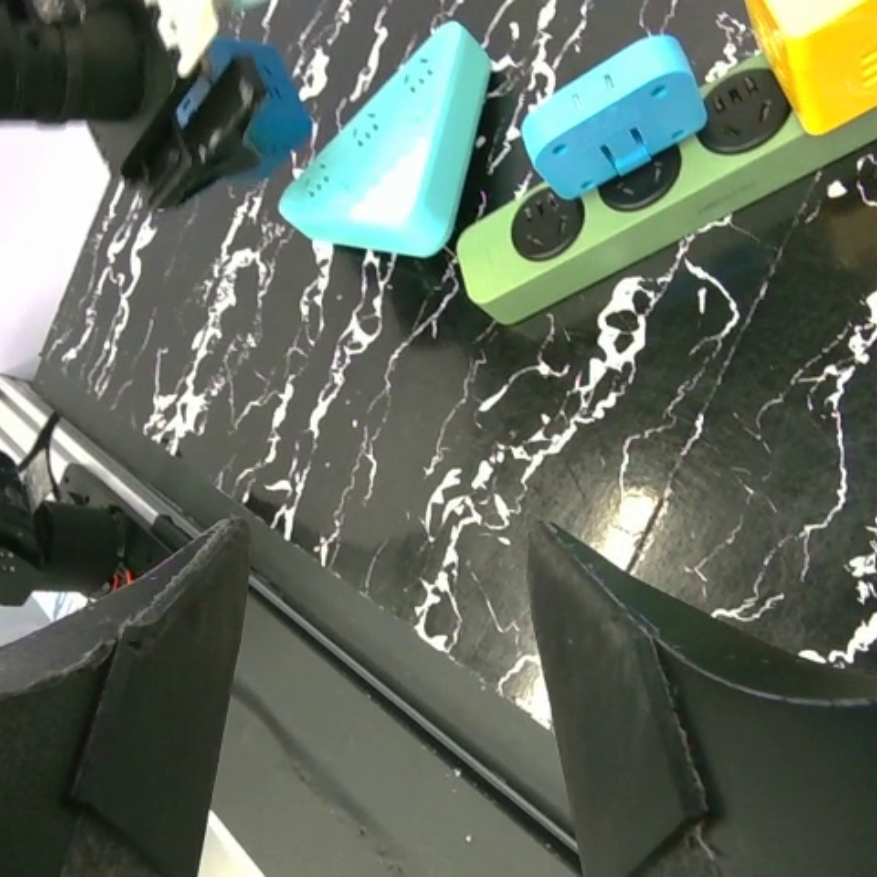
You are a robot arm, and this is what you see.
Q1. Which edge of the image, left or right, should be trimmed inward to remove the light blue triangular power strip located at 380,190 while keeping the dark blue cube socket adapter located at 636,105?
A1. left

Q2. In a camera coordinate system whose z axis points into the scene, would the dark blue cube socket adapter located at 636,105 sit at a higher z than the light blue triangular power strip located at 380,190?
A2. no

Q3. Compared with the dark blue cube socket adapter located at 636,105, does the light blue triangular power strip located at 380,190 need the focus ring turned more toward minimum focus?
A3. no

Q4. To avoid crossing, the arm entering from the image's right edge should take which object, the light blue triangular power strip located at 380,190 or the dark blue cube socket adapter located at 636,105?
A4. the dark blue cube socket adapter

